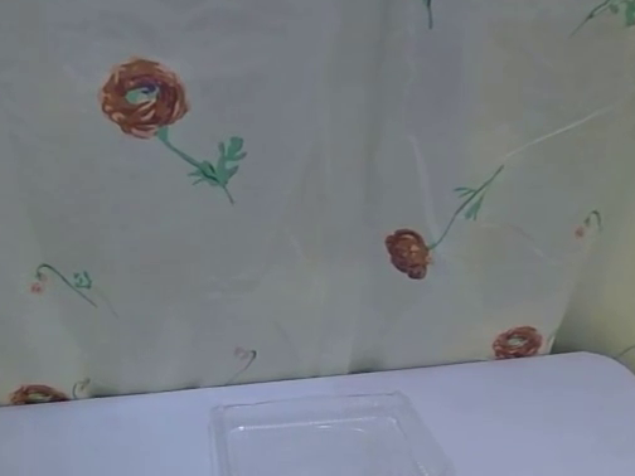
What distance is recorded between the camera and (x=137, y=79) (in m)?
0.524

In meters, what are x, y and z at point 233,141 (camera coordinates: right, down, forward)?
(-0.078, -0.098, 0.596)

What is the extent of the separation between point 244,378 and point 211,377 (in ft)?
0.133

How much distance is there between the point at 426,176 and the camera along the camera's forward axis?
0.662 metres

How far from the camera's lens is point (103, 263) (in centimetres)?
62.9

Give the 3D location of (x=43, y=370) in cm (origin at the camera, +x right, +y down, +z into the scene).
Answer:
(-31.3, 16.7, 69.1)

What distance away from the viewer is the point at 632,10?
2.083 ft

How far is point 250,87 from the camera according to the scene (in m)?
0.573

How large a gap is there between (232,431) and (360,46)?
0.444m

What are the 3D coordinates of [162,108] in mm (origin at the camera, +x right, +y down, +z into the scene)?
(-133, -122, 548)

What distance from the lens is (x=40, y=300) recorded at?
0.633m

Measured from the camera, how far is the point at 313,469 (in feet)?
2.137

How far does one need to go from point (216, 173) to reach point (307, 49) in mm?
145

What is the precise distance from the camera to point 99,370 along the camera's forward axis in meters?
0.718

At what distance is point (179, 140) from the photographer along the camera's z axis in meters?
0.573
